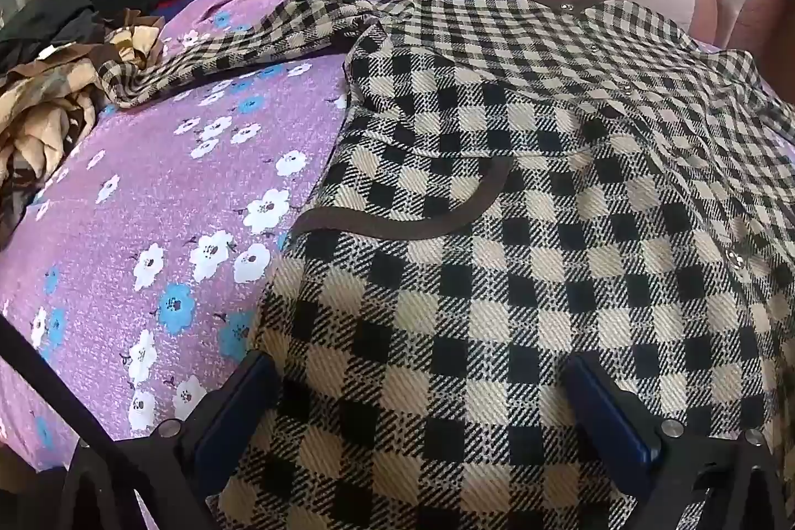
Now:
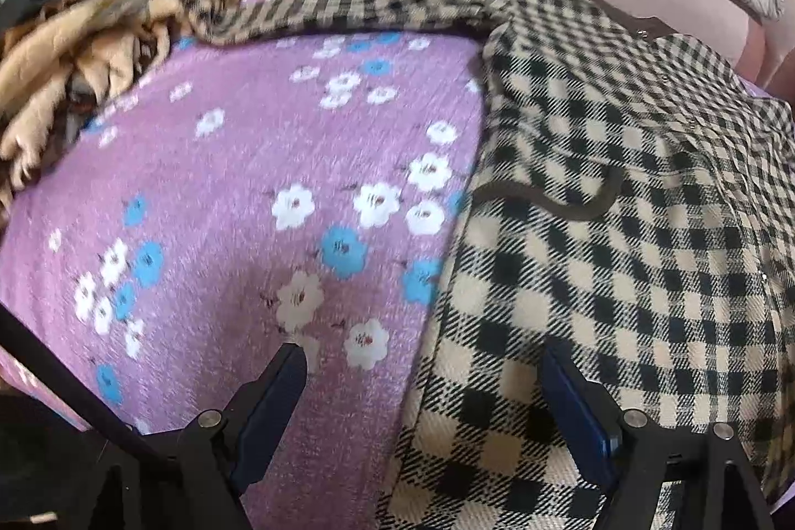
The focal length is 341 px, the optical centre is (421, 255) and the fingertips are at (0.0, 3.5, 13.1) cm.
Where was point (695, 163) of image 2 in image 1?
[612, 129]
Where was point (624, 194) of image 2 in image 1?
[510, 190]
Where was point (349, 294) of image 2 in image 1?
[177, 350]
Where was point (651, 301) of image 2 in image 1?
[539, 333]
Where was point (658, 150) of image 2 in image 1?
[560, 125]
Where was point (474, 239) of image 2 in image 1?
[282, 286]
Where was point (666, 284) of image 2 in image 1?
[570, 304]
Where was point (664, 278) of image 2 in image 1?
[567, 296]
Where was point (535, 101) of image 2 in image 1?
[396, 102]
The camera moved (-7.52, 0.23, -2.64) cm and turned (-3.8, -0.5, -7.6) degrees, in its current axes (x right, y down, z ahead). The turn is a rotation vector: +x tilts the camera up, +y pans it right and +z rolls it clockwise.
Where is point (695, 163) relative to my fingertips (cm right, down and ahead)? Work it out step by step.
Same point in image 1: (612, 129)
Lens distortion: too large to triangulate
Depth by eye ≈ 16.5 cm
Right of the camera ≈ 18.1 cm
Down from the camera ≈ -6.1 cm
Offset = (right, down, depth) - fingertips = (18.1, -6.1, 16.5) - (0.0, 3.5, 13.1) = (18.1, -9.6, 3.4) cm
Between the fingers? no
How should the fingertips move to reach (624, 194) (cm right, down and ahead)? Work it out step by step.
Same point in image 1: (510, 190)
Lens distortion: too large to triangulate
Depth by eye ≈ 17.5 cm
Right of the camera ≈ 12.1 cm
Down from the camera ≈ -3.6 cm
Offset = (right, down, depth) - fingertips = (12.1, -3.6, 17.5) - (0.0, 3.5, 13.1) = (12.1, -7.1, 4.4) cm
Between the fingers? no
